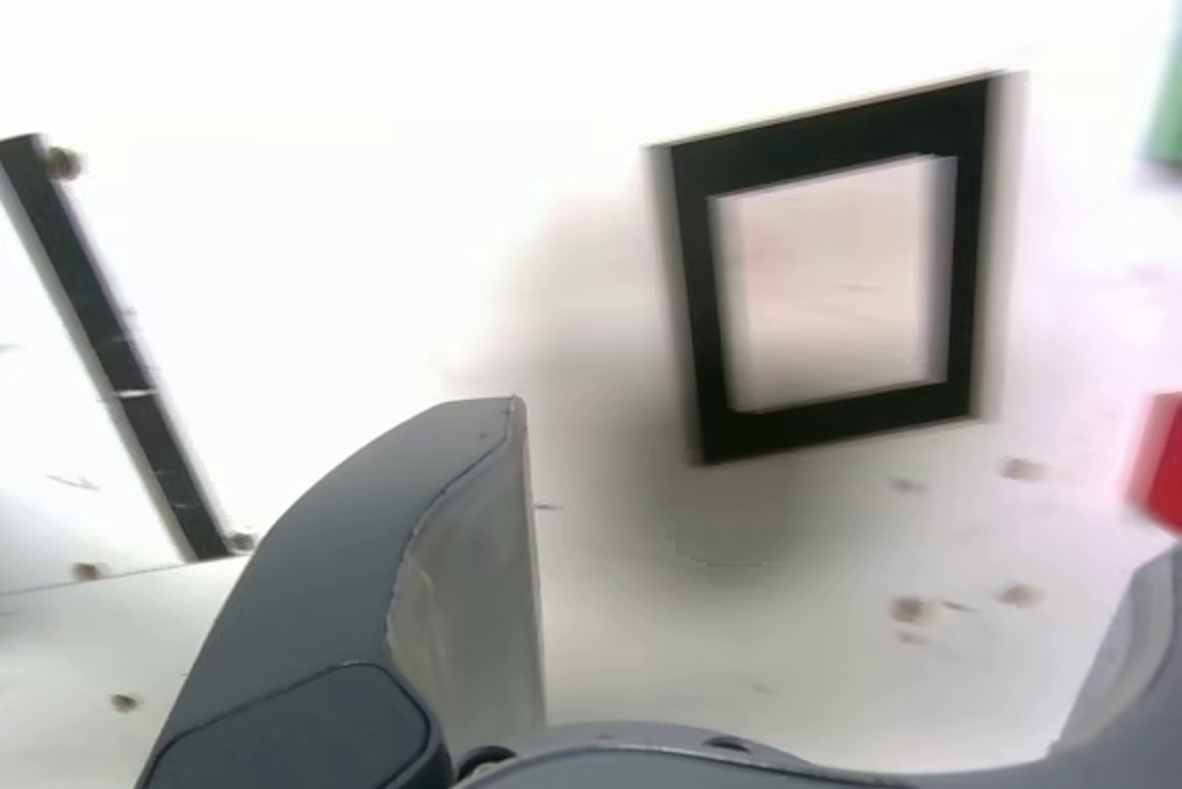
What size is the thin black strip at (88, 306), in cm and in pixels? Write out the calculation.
Physical size ~ 14.8 cm
Edges: (5, 140), (213, 556)
Size in the image = sqrt((213 - 5)**2 + (556 - 140)**2) = 465 px
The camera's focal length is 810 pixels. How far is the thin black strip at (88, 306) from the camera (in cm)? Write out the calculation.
Distance from the camera = focal length * physical size / size in the image = 810 * 14.8 / 465 = 25.8 cm
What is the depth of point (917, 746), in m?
0.341
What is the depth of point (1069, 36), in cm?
21.4
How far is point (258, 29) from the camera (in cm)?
21.7
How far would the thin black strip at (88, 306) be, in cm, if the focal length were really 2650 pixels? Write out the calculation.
Distance from the camera = focal length * physical size / size in the image = 2650 * 14.8 / 465 = 84.3 cm
